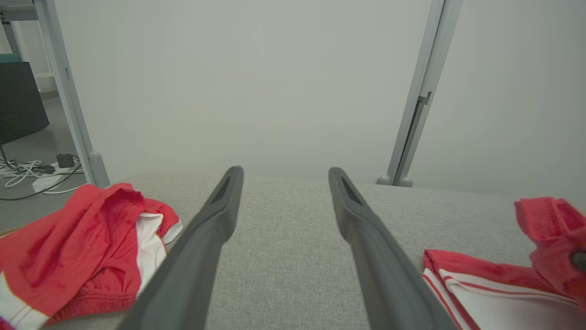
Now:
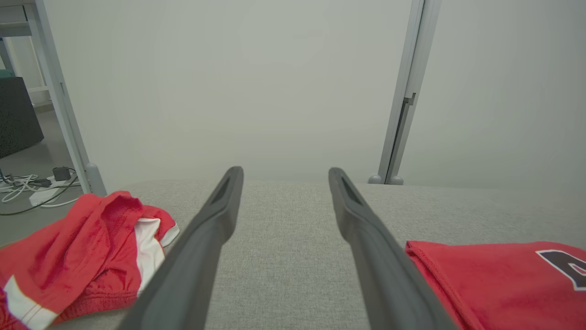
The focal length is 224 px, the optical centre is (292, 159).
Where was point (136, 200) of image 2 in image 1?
[138, 193]
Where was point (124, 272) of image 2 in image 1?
[123, 271]
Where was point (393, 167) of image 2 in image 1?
[403, 168]
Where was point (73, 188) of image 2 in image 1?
[76, 175]
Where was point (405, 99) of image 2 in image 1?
[420, 98]
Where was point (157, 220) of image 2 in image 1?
[160, 215]
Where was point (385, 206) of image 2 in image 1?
[399, 209]
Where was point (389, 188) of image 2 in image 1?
[402, 190]
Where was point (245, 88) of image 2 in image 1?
[254, 80]
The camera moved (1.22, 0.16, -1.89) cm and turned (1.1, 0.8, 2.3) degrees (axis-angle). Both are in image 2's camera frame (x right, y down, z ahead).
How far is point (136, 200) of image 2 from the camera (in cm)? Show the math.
Match in image 1: (138, 193)
Lens distortion: small
Corrected for the turn = (138, 193) rotated by (-1.1, -0.8, -2.3) degrees = (134, 204)
Shift in y = 204 − 200 = 4 px, too small to triangulate
Depth by eye ≈ 25.6 cm
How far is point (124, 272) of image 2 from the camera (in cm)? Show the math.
Match in image 1: (123, 271)
Lens distortion: too large to triangulate
Depth by eye ≈ 20.4 cm
